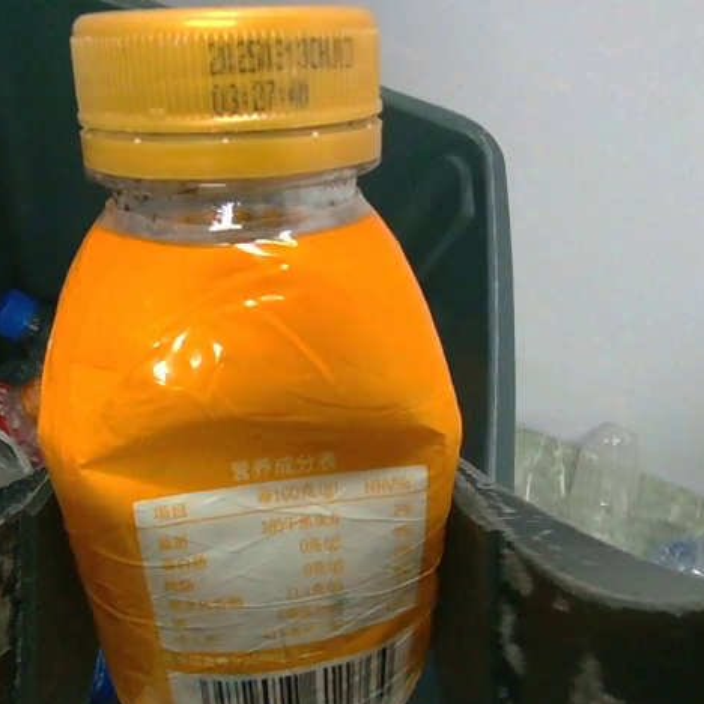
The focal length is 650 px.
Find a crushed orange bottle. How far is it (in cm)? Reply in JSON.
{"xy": [251, 424], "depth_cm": 8.7}
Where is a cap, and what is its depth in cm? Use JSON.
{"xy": [224, 91], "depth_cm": 8.2}
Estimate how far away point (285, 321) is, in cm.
8.6
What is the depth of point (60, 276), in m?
0.43
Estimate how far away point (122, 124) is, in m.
0.09
